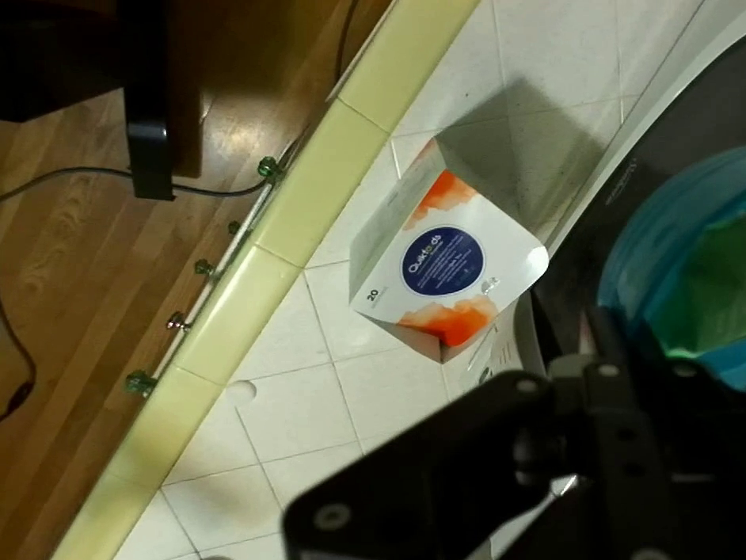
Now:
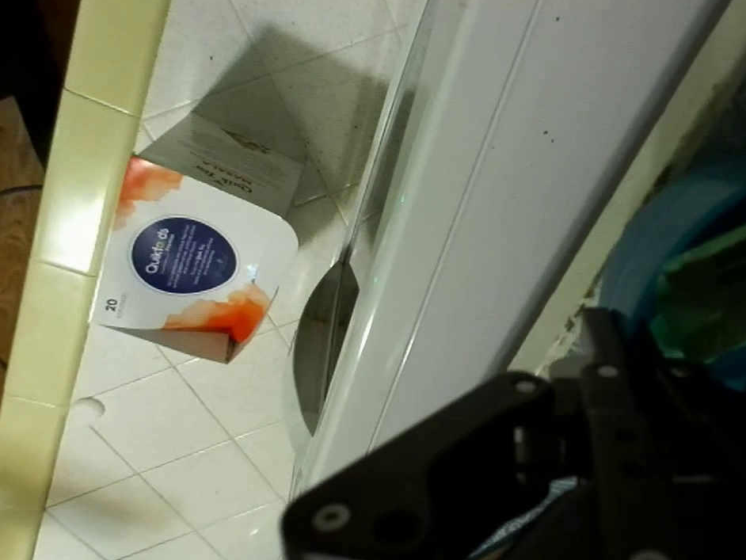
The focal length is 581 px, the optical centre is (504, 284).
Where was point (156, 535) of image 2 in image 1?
[251, 529]
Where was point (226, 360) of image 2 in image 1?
[440, 361]
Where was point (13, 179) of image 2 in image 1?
[82, 159]
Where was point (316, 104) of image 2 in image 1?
[536, 148]
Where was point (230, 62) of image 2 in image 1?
[480, 101]
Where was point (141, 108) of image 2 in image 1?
[394, 126]
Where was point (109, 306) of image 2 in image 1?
[371, 295]
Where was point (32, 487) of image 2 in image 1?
[158, 462]
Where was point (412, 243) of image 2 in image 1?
hidden
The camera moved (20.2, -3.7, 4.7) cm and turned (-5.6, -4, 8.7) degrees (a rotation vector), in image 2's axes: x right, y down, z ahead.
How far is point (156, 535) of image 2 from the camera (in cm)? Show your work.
Match in image 1: (251, 529)
Lens distortion: small
With the camera's turn undone = (251, 529) rotated by (5.6, 4, -8.7) degrees = (339, 489)
Disparity in x = 339 - 156 = 183 px
Pixels from centre = 339 - 504 = -165 px
Depth = (focal length × move right - pixels from centre × move ahead) / disparity = (581 × 20.2 - (-165) × 4.7) / 183 = (11736.2 - (-775.5)) / 183 = 12511.7 / 183 = 68.4 cm
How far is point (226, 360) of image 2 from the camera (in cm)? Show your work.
Match in image 1: (440, 361)
Lens distortion: small
With the camera's turn undone = (440, 361) rotated by (5.6, 4, -8.7) degrees = (489, 309)
Disparity in x = 489 - 226 = 263 px
Pixels from centre = 489 - 504 = -15 px
Depth = (focal length × move right - pixels from centre × move ahead) / disparity = (581 × 20.2 - (-15) × 4.7) / 263 = (11736.2 - (-70.5)) / 263 = 11806.7 / 263 = 44.9 cm
